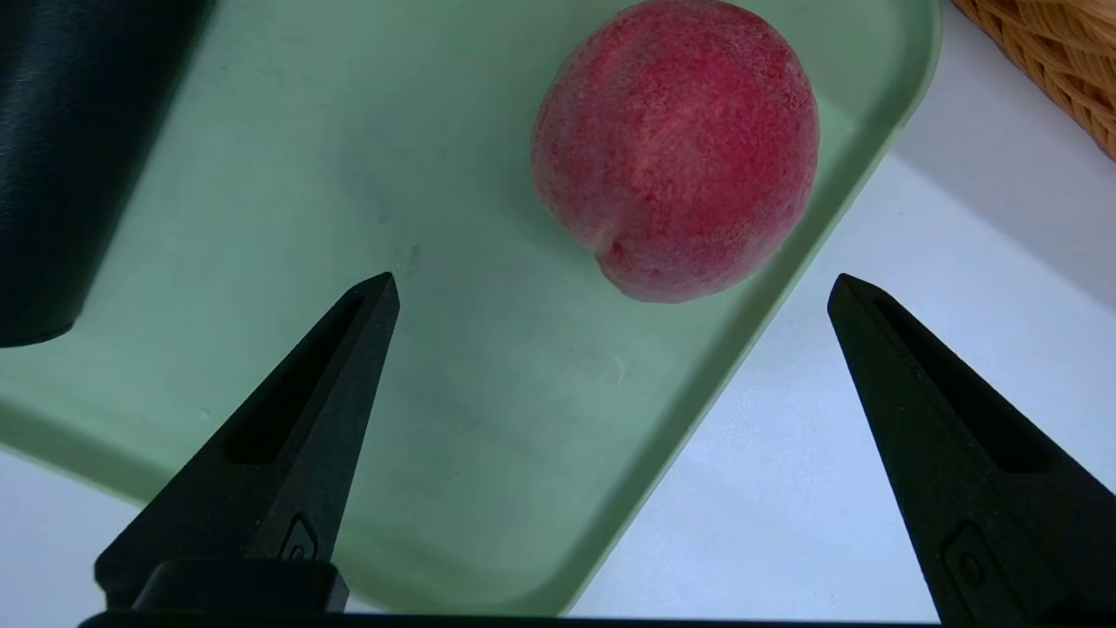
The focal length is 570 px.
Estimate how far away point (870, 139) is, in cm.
18.2
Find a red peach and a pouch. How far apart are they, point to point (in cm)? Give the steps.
Red peach: at (675, 148), depth ≈ 11.1 cm
Pouch: at (60, 131), depth ≈ 13.5 cm
Difference in the image plane ≈ 14.4 cm
Depth difference = 13.5 - 11.1 = 2.4 cm
Straight-line distance = √(difference in the image plane² + depth difference²) = √(14.4² + 2.4²) = 14.6 cm
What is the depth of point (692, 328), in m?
0.194
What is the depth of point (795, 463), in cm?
21.2
